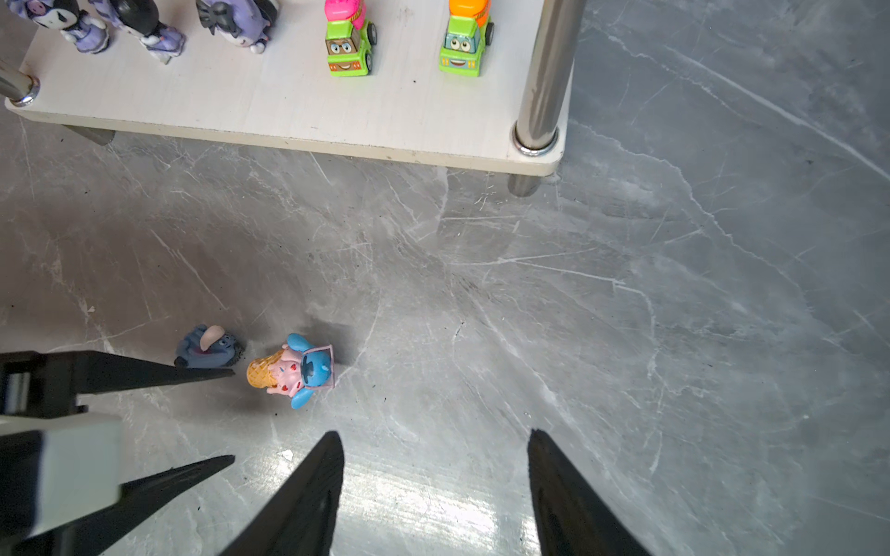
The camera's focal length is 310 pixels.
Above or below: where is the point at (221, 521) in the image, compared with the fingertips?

below

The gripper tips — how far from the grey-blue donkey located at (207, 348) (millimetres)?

248

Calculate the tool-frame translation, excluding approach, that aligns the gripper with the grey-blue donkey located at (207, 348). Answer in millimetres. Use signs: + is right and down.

[-185, 83]

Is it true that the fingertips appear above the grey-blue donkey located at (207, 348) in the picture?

no

